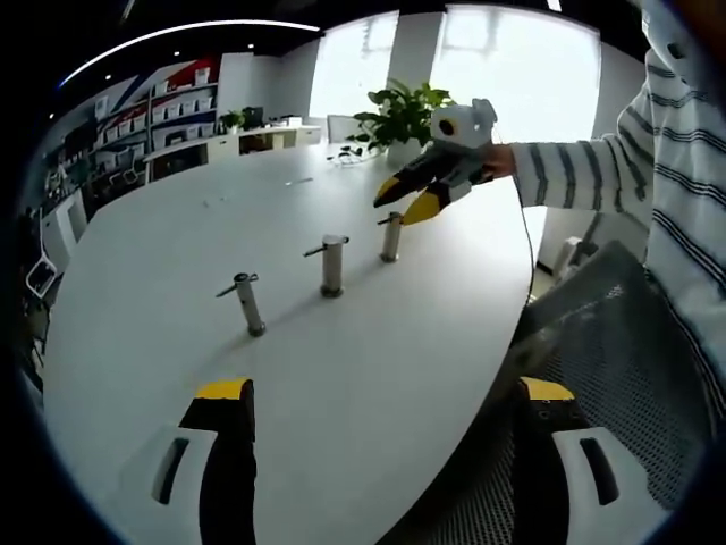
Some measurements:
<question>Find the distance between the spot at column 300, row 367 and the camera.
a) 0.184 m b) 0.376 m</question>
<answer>a)</answer>
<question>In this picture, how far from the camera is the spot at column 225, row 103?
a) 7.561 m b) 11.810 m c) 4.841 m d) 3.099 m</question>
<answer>d)</answer>
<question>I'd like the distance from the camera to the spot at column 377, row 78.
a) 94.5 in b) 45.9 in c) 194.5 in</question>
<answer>a)</answer>
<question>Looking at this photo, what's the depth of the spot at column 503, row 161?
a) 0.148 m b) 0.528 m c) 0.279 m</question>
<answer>c)</answer>
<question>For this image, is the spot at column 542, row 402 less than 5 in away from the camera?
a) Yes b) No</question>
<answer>a)</answer>
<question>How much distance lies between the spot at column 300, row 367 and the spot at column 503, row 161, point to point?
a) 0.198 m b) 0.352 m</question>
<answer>b)</answer>
